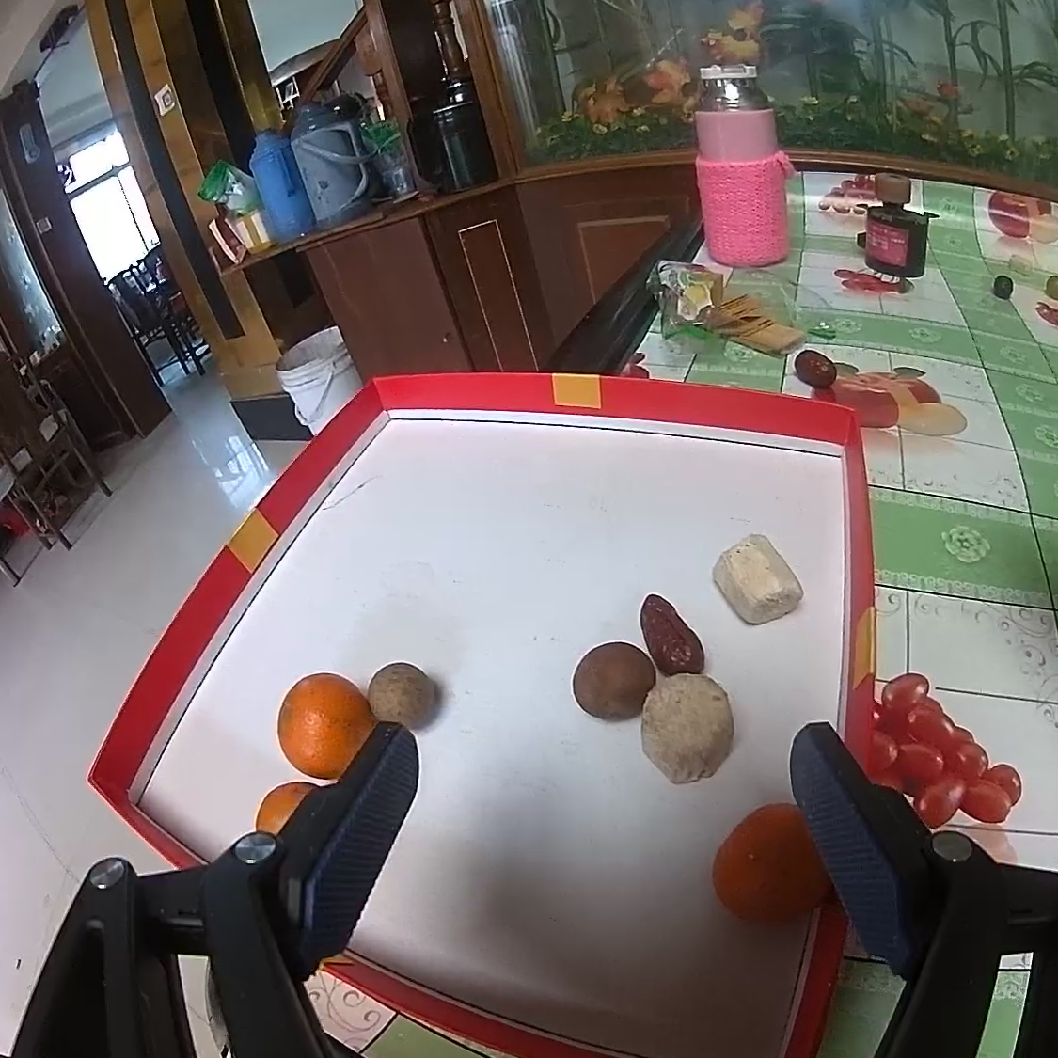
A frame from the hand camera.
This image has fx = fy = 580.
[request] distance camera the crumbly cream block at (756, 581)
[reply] That's 18.7 centimeters.
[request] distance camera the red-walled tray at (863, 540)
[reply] That's 19.2 centimeters.
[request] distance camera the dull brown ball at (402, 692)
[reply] That's 17.4 centimeters.
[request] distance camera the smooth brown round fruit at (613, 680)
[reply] That's 16.9 centimeters.
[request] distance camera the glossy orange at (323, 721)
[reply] That's 16.0 centimeters.
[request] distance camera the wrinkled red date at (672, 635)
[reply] That's 18.4 centimeters.
